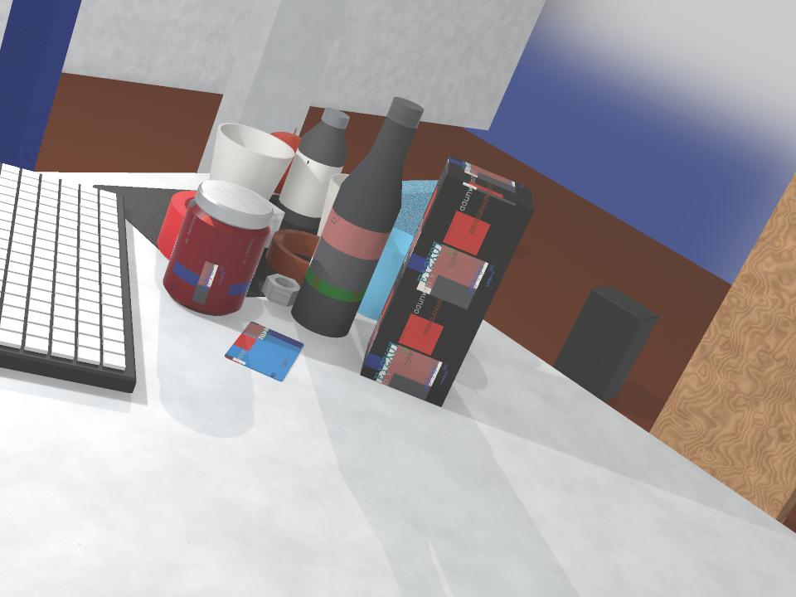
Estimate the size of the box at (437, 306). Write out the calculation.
Actual span ≈ 21.4 cm
Opposite edges: (401, 391), (495, 174)
Span in pixels = sqrt((495 - 401)^2 + (391 - 174)^2) = 236 px
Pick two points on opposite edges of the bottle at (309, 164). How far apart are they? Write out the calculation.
Actual span ≈ 4.9 cm
Opposite edges: (293, 158), (333, 173)
Span in pixels = sqrt((333 - 293)^2 + (173 - 158)^2) = 43 px
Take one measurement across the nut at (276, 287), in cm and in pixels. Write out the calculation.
Actual span ≈ 3.4 cm
Opposite edges: (264, 283), (296, 295)
Span in pixels = sqrt((296 - 264)^2 + (295 - 283)^2) = 34 px
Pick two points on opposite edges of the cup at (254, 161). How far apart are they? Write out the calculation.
Actual span ≈ 7.9 cm
Opposite edges: (215, 147), (284, 172)
Span in pixels = sqrt((284 - 215)^2 + (172 - 147)^2) = 73 px
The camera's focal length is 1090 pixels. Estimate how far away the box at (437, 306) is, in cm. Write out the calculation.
Depth = focal length * actual span / span in pixels = 1090 * 21.4 / 236 = 98.8 cm
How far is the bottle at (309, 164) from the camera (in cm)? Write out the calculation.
Depth = focal length * actual span / span in pixels = 1090 * 4.9 / 43 = 124.2 cm
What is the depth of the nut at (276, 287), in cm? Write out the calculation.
Depth = focal length * actual span / span in pixels = 1090 * 3.4 / 34 = 109.0 cm
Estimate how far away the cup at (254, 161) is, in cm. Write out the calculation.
Depth = focal length * actual span / span in pixels = 1090 * 7.9 / 73 = 118.0 cm
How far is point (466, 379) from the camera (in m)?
1.079
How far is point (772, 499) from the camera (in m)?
2.785
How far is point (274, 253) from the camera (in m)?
1.135
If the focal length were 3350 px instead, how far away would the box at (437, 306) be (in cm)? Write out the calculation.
Depth = focal length * actual span / span in pixels = 3350 * 21.4 / 236 = 303.8 cm
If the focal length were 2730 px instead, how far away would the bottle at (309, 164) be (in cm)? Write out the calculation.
Depth = focal length * actual span / span in pixels = 2730 * 4.9 / 43 = 311.1 cm
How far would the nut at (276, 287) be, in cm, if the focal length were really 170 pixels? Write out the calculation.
Depth = focal length * actual span / span in pixels = 170 * 3.4 / 34 = 17.0 cm
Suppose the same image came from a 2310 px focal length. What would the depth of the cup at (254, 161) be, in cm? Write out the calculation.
Depth = focal length * actual span / span in pixels = 2310 * 7.9 / 73 = 250.0 cm
